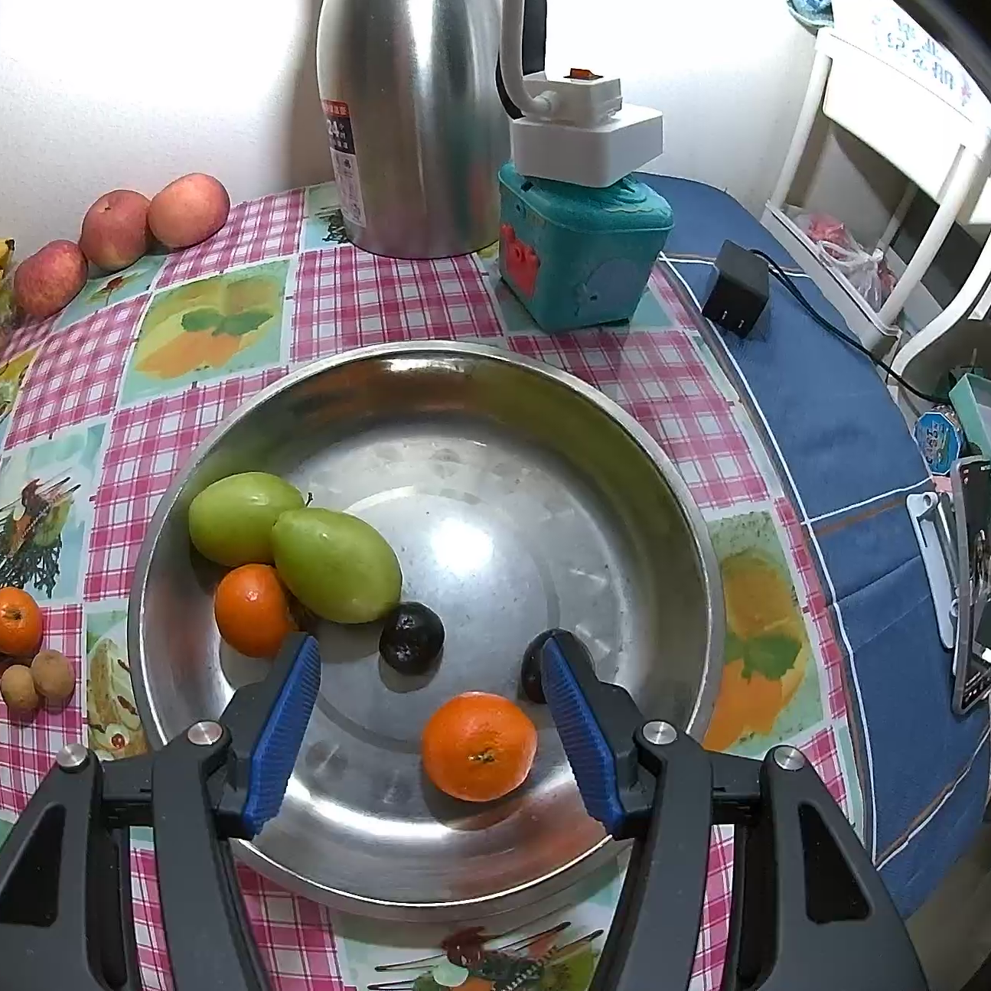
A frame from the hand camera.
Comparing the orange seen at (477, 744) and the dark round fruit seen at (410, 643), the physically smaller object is the dark round fruit.
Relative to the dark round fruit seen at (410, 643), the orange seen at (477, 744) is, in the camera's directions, 2 cm right, 3 cm down and 3 cm back.
